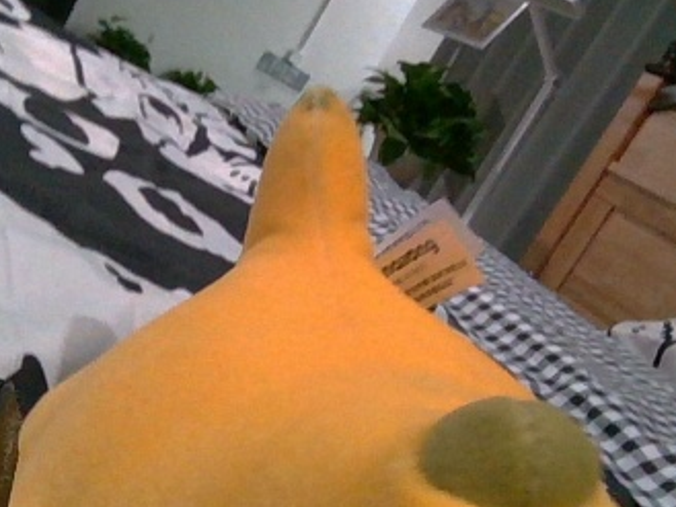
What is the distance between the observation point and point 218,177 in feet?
2.733

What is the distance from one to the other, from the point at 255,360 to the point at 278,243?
0.066 meters

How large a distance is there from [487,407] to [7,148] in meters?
0.458

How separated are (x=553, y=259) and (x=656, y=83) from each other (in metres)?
0.459

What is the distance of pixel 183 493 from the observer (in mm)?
116

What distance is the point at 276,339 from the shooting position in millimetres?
154

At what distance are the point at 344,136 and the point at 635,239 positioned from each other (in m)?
1.693

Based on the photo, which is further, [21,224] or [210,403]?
[21,224]

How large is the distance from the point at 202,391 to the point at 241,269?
0.063 m

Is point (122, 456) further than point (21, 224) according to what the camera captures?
No

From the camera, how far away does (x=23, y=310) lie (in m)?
0.310

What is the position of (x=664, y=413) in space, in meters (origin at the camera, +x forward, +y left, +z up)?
(0.759, -0.292, -0.144)

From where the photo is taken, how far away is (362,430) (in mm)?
106

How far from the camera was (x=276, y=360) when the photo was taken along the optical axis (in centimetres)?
14.4

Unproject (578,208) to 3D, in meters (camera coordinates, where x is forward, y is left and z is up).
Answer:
(1.949, -0.558, 0.107)

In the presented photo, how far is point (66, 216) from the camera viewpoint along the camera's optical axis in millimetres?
433

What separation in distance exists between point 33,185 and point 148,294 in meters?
0.114

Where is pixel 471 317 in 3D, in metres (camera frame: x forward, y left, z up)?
(0.826, -0.131, -0.063)

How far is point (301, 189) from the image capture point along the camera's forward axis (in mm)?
217

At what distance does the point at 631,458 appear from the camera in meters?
0.640
